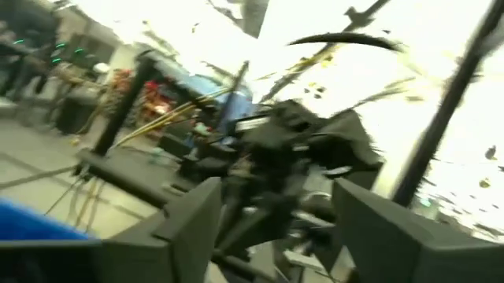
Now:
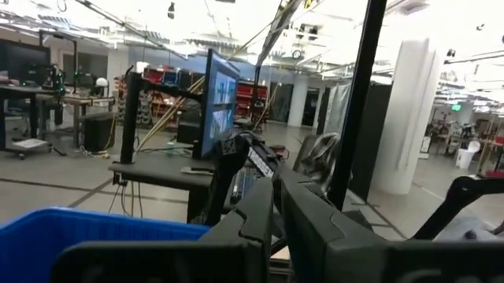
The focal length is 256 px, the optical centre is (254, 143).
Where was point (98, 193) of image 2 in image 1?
[49, 179]
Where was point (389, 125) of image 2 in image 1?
hidden
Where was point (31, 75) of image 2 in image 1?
[30, 34]
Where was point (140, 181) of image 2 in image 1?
[107, 180]
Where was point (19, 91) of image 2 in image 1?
[10, 47]
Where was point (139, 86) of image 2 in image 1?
[150, 74]
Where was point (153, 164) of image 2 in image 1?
[131, 166]
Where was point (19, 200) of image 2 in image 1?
out of view
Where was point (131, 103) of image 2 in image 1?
[133, 88]
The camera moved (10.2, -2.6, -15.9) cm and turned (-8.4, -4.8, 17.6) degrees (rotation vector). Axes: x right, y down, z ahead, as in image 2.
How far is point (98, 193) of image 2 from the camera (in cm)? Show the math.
Same point in image 1: (49, 179)
Lens distortion: small
Without the rotation = (49, 179) rotated by (8.4, 4.8, -17.6) degrees = (99, 193)
Parallax in x = 99 - 98 = 1 px, too small to triangulate
Depth by eye: about 271.2 cm
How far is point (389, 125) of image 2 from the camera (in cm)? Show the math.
Same point in image 1: hidden, so can't triangulate
Depth by eye: about 371.2 cm
